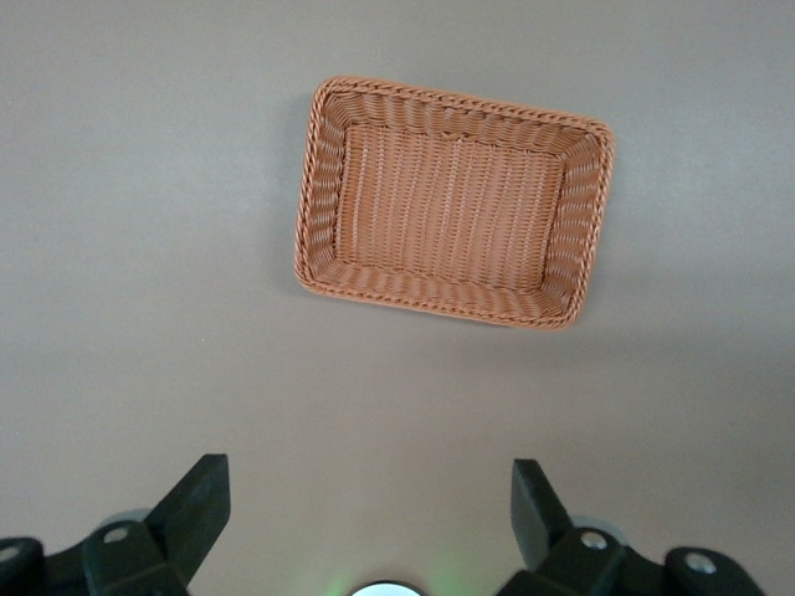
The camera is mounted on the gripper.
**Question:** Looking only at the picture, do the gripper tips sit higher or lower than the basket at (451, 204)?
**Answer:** The gripper tips are lower in the picture.

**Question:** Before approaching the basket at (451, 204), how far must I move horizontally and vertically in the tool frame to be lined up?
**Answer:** Move 66 millimetres to the right and 140 millimetres up.

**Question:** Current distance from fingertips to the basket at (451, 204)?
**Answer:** Estimated at 423 millimetres.

